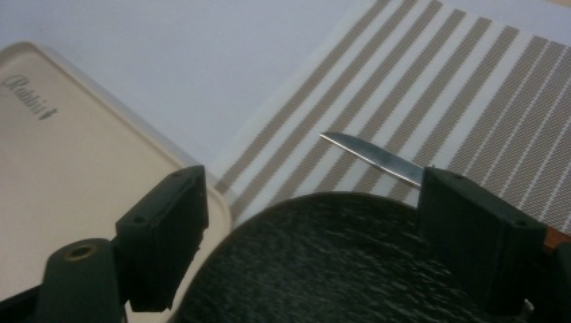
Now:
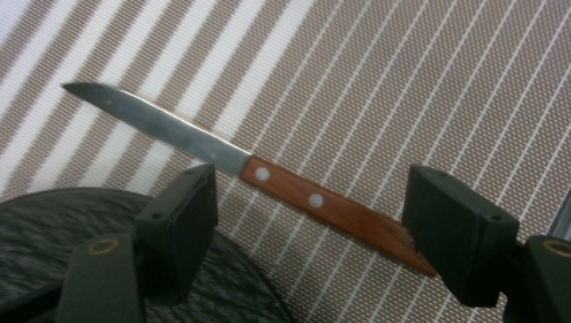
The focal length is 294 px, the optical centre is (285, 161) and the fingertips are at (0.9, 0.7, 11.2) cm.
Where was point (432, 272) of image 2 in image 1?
out of view
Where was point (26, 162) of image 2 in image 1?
[292, 179]
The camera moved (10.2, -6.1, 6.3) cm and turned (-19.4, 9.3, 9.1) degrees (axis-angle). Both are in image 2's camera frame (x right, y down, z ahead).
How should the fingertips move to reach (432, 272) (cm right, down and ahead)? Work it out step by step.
In image 1: out of view, so can't triangulate
Depth by eye ≈ 13.4 cm
Right of the camera = (x − centre x) × depth / focal length = (432 − 285) × 13.4 / 294 = 6.7 cm
Down from the camera = (y − centre y) × depth / focal length = (272 − 161) × 13.4 / 294 = 5.1 cm
Offset = (right, down, depth) − fingertips = (6.7, 5.1, 13.4) − (0.9, 0.7, 11.2) = (5.8, 4.4, 2.2) cm
Between the fingers? no
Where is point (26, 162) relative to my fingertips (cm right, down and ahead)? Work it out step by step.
In image 1: (292, 179)
Lens distortion: small
Corrected for the turn = (292, 179) rotated by (19.4, -9.3, -9.1) degrees = (238, 80)
Parallax in x = 238 − 26 = 212 px
Pixels from centre = 238 − 285 = -47 px
Depth = (focal length × move right − pixels from centre × move ahead) / parallax = (294 × 10.2 − (-47) × 6.3) / 212 = (2998.8 − (-296.1)) / 212 = 3294.9 / 212 = 15.5 cm
Right of the camera ≈ -13.8 cm
Down from the camera ≈ 0.0 cm
Offset = (right, down, depth) − fingertips = (-13.8, 0.0, 15.5) − (0.9, 0.7, 11.2) = (-14.7, -0.7, 4.3) cm
Between the fingers? no
